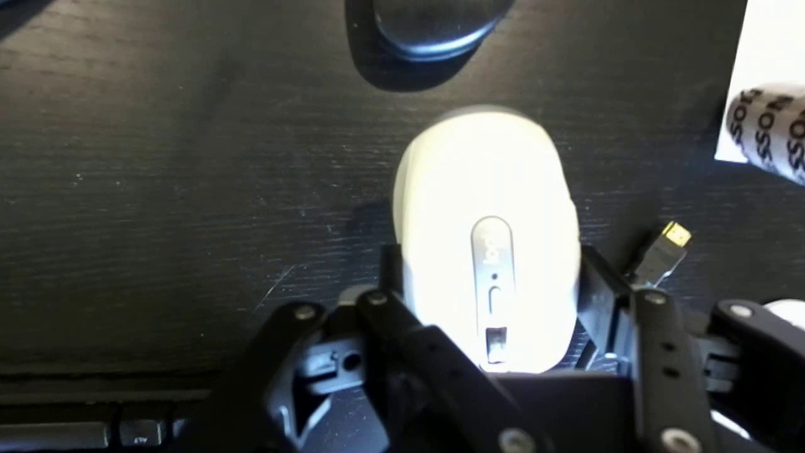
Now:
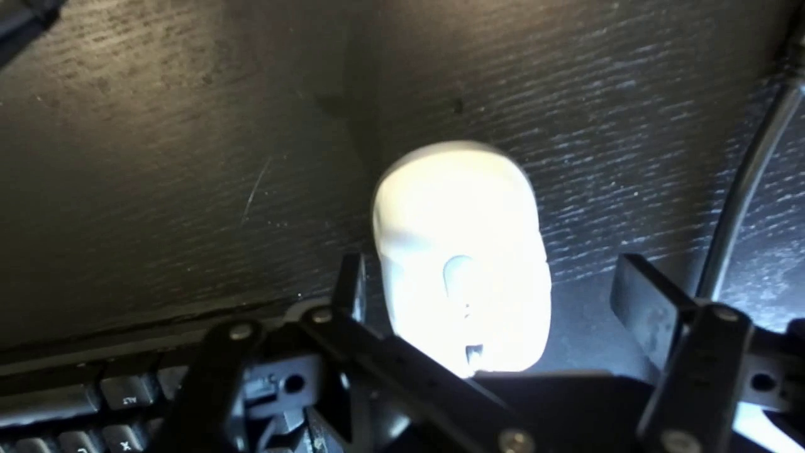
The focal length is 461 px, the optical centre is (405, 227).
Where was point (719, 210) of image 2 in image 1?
[580, 358]
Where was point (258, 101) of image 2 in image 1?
[298, 225]
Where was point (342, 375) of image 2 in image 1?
on the gripper
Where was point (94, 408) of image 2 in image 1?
[106, 442]
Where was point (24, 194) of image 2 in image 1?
[75, 250]
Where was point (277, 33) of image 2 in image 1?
[325, 184]
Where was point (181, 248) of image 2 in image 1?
[200, 317]
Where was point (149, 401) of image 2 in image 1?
[158, 443]
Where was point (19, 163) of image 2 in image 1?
[81, 225]
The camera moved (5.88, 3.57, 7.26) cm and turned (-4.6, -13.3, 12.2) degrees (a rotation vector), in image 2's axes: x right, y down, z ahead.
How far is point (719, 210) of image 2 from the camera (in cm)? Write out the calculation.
Same point in image 1: (580, 358)
Lens distortion: small
With the camera's turn undone = (580, 358) rotated by (4.6, 13.3, -12.2) degrees = (736, 277)
Parallax in y = 277 - 210 = 67 px
Pixels from centre = 277 - 227 = 50 px
Depth = (focal length * move down - pixels from centre * move ahead) / parallax = (461 * 3.57 - 50 * 7.26) / 67 = (1645.77 - 363) / 67 = 1282.77 / 67 = 19.1 cm
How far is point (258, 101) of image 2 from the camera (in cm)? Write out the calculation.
Same point in image 1: (298, 225)
Lens distortion: small
With the camera's turn undone = (298, 225) rotated by (4.6, 13.3, -12.2) degrees = (404, 199)
Parallax in x = 404 - 258 = 146 px
Pixels from centre = 404 - 405 = -1 px
Depth = (focal length * move right - pixels from centre * move ahead) / parallax = (461 * 5.88 - (-1) * 7.26) / 146 = (2710.68 - (-7.26)) / 146 = 2717.94 / 146 = 18.6 cm
